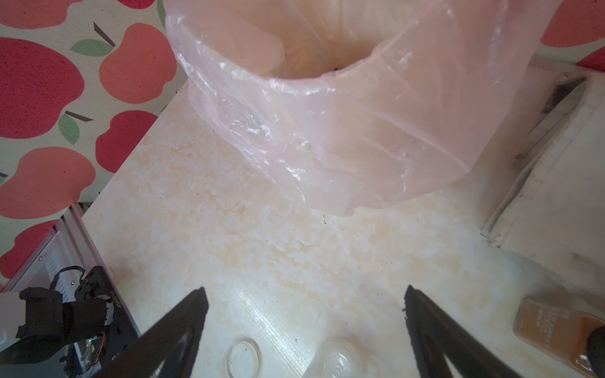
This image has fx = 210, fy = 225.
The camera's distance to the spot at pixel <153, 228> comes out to 44.6 centimetres.
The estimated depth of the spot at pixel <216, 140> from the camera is 46.7 centimetres.
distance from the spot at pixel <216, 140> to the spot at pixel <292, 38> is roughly 29.1 centimetres
